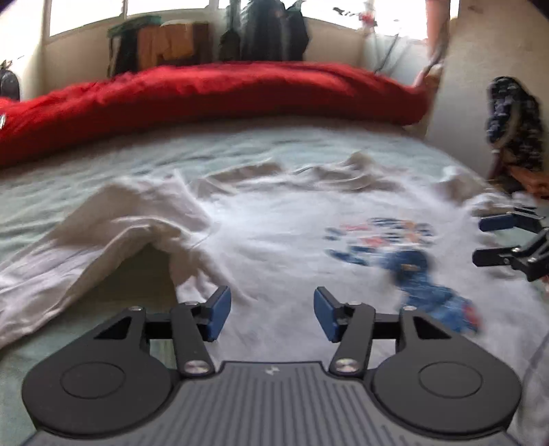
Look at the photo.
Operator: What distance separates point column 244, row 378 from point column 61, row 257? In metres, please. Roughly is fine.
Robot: 0.25 metres
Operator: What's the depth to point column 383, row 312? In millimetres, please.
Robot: 179 millimetres
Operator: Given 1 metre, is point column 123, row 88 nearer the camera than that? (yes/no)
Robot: yes
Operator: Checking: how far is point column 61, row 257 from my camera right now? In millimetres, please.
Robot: 194 millimetres
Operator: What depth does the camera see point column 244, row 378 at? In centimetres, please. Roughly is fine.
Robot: 5 centimetres
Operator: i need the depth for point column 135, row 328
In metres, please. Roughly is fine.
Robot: 0.07 metres
